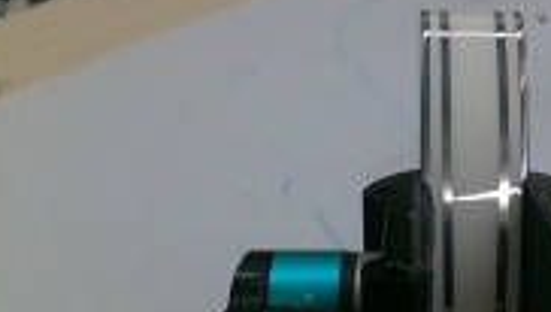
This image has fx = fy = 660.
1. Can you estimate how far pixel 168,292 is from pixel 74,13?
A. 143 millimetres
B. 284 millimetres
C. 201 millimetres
C.
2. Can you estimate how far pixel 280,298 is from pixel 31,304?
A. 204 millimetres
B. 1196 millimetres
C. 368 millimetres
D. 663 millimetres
A.
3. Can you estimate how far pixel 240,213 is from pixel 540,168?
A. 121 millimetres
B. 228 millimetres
A.
